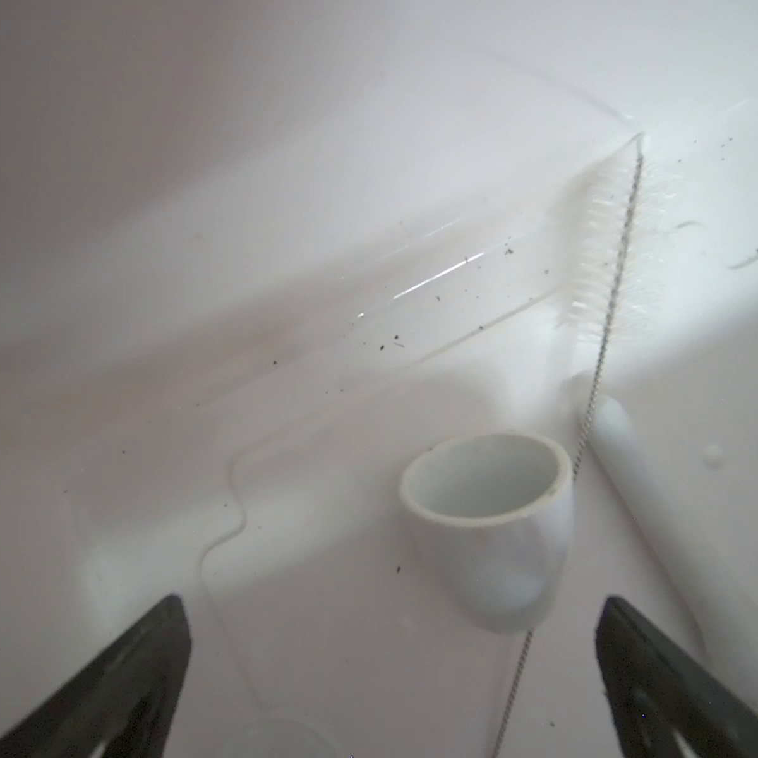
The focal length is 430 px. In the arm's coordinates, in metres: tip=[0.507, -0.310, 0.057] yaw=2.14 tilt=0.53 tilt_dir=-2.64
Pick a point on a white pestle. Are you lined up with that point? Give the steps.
White pestle: at (685, 558)
Going straight down, the gripper lands at: (381, 569)
Gap right in the image ≈ 0.093 m
Gap up in the image ≈ 0.001 m
Image right, in the arm's axes = (cos(yaw), sin(yaw)) = (cos(2.14), sin(2.14)) = (-0.539, 0.842)
Image up, in the arm's axes = (-sin(yaw), cos(yaw)) = (-0.842, -0.539)
Move = gap right × image right + gap up × image up = 0.093 × (-0.539, 0.842) + 0.001 × (-0.842, -0.539) = (-0.051, 0.078) m
New position = tip + move = (0.507, -0.310) + (-0.051, 0.078) = (0.456, -0.232) m
Distance to move = √((-0.051)² + 0.078²) = 0.093 m
Lined up (within 0.02 m)? 0.093 ≥ 0.02, so no
